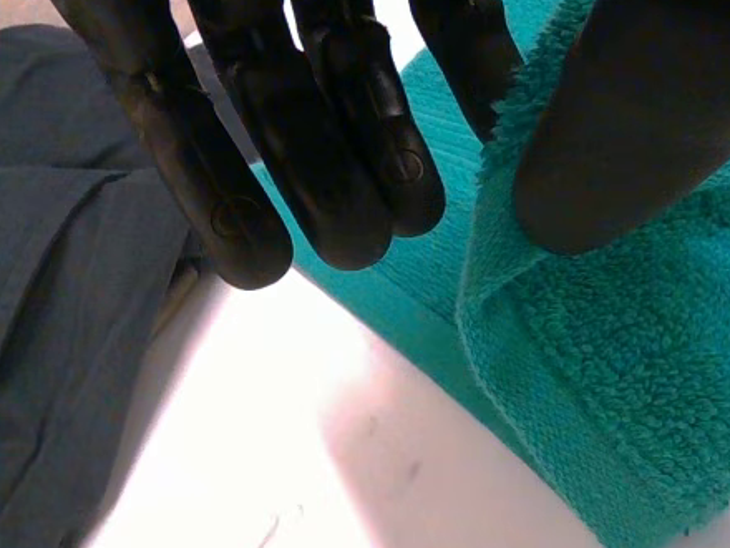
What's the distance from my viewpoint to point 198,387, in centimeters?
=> 26.5 cm
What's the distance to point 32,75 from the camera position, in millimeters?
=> 330 mm
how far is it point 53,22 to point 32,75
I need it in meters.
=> 0.347 m
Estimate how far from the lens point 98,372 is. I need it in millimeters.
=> 249 mm
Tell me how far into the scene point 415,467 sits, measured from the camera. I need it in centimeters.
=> 19.9 cm
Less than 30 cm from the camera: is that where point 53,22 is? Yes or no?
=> no
